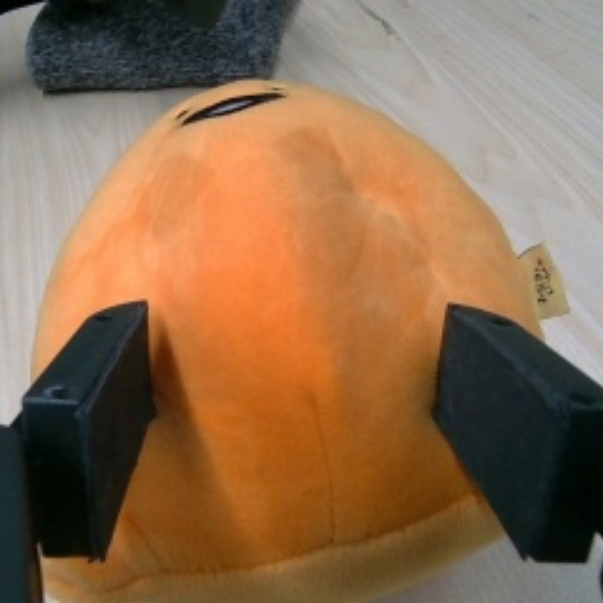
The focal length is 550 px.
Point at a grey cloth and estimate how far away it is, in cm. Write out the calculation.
Pixel: (121, 46)
Edges: (28, 48), (279, 40)
Span in the image = √((279 - 28)² + (48 - 40)²) = 251 px
Real span ≈ 15.5 cm
Depth = focal length × real span / span in the image = 550 × 15.5 / 251 = 34.0 cm
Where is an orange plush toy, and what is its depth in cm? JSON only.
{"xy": [297, 232], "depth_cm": 9.2}
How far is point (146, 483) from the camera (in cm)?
9.4
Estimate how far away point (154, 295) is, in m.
0.096
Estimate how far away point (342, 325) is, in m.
0.091
